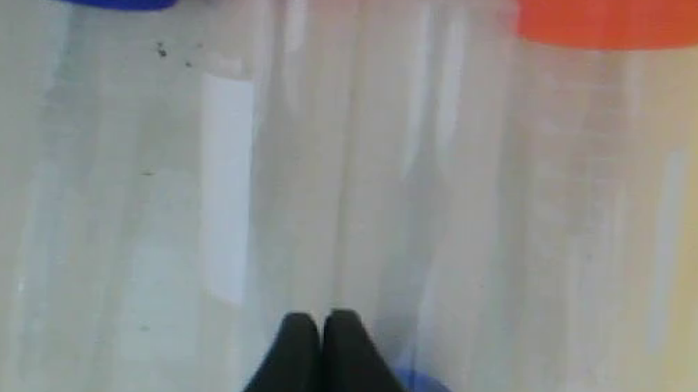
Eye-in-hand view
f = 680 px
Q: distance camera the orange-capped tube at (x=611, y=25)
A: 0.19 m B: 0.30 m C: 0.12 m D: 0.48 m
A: C
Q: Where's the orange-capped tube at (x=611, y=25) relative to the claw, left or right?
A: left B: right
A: B
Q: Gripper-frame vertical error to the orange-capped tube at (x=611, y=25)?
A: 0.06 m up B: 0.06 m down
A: A
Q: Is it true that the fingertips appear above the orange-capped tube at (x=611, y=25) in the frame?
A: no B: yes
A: A
